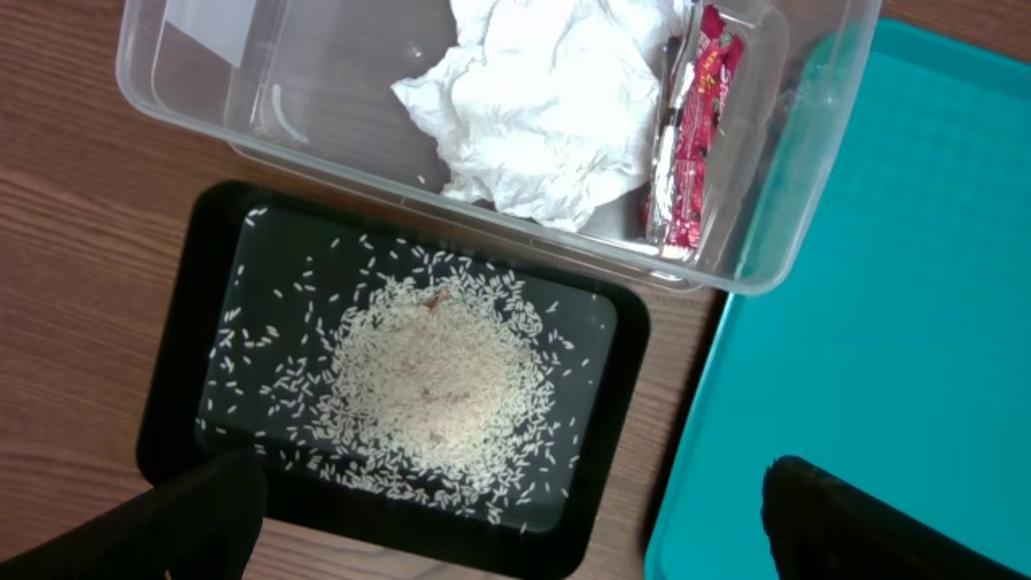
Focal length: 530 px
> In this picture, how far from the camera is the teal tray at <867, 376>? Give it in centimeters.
34.9 centimeters, roughly.
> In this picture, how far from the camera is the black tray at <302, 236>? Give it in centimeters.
33.1 centimeters, roughly.
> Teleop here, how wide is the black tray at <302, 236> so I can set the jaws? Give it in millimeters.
About 196 millimeters across.
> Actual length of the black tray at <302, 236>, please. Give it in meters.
0.282 meters end to end.
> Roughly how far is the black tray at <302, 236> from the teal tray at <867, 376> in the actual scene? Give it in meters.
Just about 0.383 meters.
